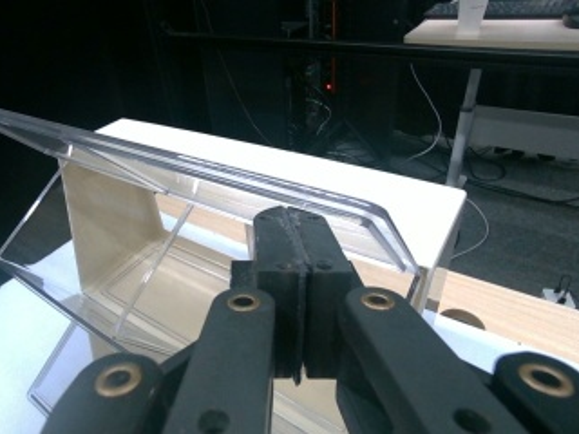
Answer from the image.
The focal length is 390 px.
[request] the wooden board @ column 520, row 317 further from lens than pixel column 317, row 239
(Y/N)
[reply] Y
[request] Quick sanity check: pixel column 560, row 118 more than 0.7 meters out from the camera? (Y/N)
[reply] Y
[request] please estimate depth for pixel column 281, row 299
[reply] 0.08 meters
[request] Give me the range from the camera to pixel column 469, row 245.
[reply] 1.47 meters
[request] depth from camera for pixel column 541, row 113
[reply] 1.43 meters
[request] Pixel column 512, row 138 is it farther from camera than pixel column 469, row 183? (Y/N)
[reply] N
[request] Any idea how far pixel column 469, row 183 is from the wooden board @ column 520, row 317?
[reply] 1.43 meters
